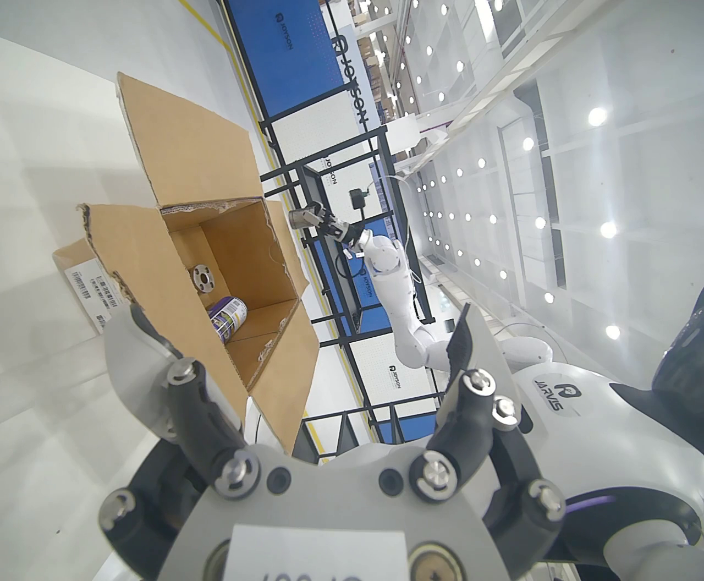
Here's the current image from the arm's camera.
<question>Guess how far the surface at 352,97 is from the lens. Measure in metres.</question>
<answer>I'd estimate 2.792 m.</answer>
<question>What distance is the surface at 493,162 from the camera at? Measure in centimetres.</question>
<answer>The camera is 470.5 cm from the surface at 493,162.</answer>
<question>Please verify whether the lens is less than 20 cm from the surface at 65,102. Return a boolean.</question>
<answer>False</answer>
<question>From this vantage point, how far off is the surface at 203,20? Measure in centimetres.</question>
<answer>It's 219.3 cm away.</answer>
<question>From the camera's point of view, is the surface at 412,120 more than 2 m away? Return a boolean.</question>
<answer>True</answer>
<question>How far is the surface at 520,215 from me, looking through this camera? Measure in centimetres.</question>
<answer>The surface at 520,215 sits about 454.9 cm away.</answer>
